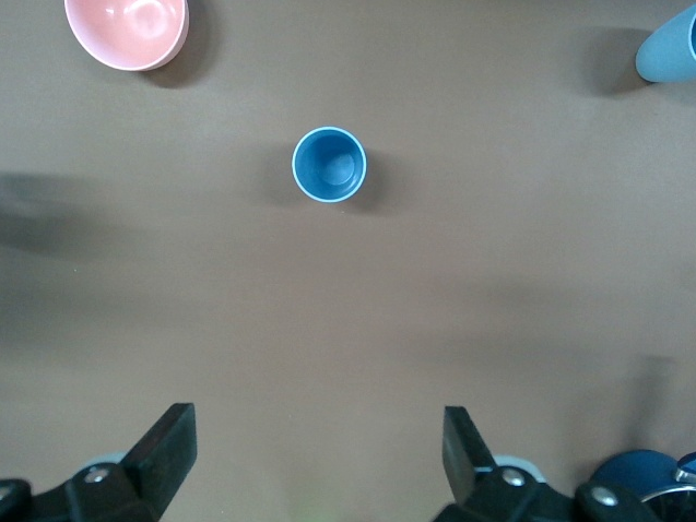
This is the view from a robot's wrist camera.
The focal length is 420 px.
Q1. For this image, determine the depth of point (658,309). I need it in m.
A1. 0.571 m.

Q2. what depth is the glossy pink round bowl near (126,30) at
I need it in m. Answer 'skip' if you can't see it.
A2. 0.509 m.

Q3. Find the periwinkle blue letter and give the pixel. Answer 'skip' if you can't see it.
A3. skip

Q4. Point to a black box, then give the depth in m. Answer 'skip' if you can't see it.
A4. skip

